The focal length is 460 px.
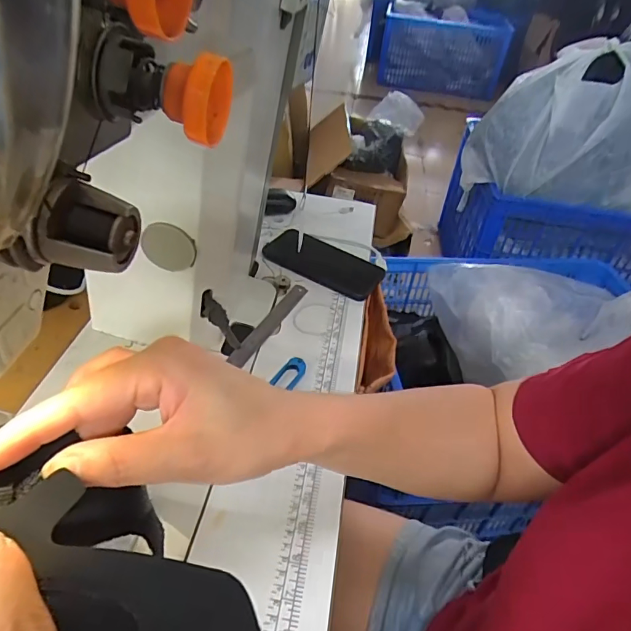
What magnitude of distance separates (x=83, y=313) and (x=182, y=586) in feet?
1.247

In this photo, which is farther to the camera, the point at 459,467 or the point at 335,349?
the point at 335,349

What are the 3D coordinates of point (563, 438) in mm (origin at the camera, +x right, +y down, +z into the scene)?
(159, 79, 294)

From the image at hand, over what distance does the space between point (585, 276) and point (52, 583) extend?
1.109 meters

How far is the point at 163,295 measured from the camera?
41.9cm

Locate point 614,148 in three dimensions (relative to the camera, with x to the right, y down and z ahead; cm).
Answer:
(82.1, -45.9, 125.7)

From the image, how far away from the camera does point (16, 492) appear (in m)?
0.187

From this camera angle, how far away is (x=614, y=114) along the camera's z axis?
1192 millimetres

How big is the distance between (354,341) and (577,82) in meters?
1.119

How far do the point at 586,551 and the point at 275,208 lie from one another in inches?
22.69

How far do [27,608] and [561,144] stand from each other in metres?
1.462

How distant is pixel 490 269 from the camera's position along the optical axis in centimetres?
94.5

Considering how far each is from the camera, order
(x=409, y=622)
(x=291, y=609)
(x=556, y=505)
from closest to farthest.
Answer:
(x=556, y=505) < (x=291, y=609) < (x=409, y=622)

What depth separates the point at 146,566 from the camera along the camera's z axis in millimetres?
181

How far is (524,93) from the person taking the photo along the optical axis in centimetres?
130.0

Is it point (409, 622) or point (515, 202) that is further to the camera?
point (515, 202)

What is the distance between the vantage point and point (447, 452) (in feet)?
1.069

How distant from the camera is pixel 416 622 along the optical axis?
46.4cm

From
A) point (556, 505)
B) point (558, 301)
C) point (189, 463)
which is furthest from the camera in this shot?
point (558, 301)

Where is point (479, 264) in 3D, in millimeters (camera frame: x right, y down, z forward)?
(342, -107, 953)

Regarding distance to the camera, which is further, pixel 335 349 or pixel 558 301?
pixel 558 301

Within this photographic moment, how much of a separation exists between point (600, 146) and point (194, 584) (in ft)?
4.783

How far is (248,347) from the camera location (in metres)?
0.507
